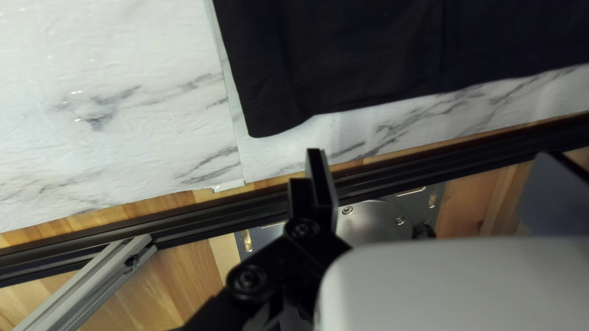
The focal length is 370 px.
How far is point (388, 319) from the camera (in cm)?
6.6
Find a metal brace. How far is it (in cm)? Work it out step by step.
Location: (80, 293)
Edge pixels: (68, 280), (95, 311)
Size in pixels = √((95 − 68)² + (311 − 280)²) = 41 px
True size ≈ 2.6 cm
Depth = focal length × true size ÷ size in pixels = 370 × 2.6 ÷ 41 = 23.5 cm
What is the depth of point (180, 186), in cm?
25.8
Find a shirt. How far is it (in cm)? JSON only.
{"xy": [275, 109], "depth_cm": 21.9}
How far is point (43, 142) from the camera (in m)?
0.217
